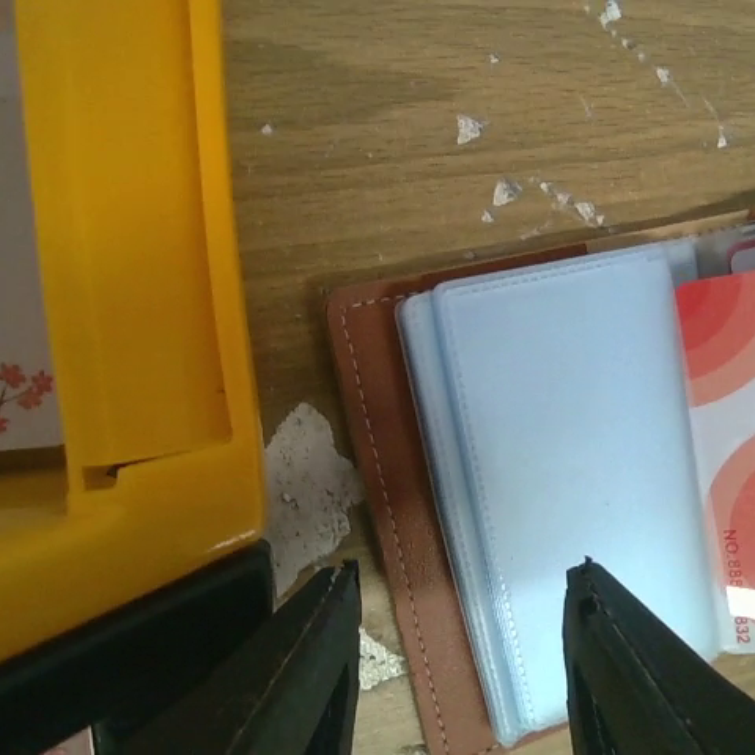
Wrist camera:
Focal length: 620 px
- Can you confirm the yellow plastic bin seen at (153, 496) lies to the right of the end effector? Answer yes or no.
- no
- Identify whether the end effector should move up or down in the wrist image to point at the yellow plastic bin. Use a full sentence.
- For the jaws to point directly at the yellow plastic bin, the camera frame direction is up.
